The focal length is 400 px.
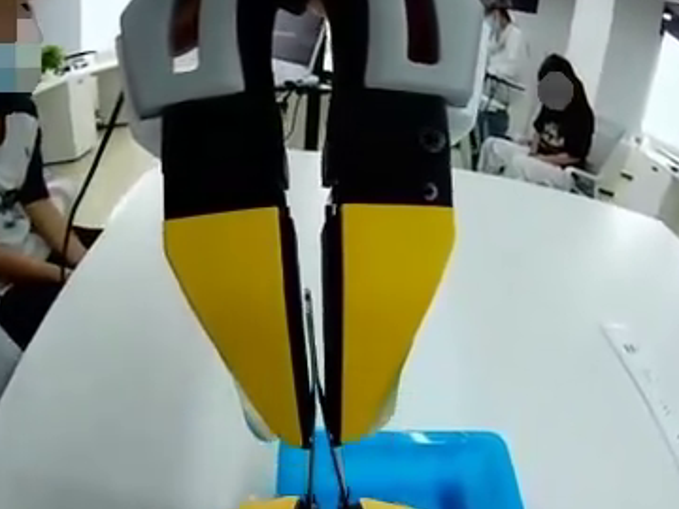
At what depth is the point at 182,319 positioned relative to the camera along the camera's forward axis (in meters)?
0.31

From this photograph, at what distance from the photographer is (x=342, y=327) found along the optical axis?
0.07m

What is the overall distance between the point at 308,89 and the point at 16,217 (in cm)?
66.7

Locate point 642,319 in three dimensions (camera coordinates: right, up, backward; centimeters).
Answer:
(39.0, -6.5, -40.2)

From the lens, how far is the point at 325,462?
0.19 metres

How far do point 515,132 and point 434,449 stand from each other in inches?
100.12

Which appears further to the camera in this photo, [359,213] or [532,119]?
[532,119]

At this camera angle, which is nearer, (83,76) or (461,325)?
(461,325)

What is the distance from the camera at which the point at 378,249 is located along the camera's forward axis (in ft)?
0.24

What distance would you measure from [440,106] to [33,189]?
3.000ft

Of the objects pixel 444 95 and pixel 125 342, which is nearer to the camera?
pixel 444 95

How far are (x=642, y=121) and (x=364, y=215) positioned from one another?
4.89m

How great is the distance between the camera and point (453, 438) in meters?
0.19

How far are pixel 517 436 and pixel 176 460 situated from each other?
238mm

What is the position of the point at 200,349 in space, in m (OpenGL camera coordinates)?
(-0.107, -0.071, -0.287)

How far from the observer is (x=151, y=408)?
0.23m

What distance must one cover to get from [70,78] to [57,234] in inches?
105.04

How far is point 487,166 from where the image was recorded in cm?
212.2

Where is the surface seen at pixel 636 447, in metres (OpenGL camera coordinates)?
(0.256, -0.150, -0.240)

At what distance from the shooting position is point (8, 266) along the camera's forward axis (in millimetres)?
591

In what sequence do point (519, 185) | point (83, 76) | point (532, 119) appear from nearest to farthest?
point (519, 185) < point (532, 119) < point (83, 76)

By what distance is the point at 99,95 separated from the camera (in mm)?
3257

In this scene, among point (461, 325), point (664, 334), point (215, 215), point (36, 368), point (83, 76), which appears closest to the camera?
point (215, 215)
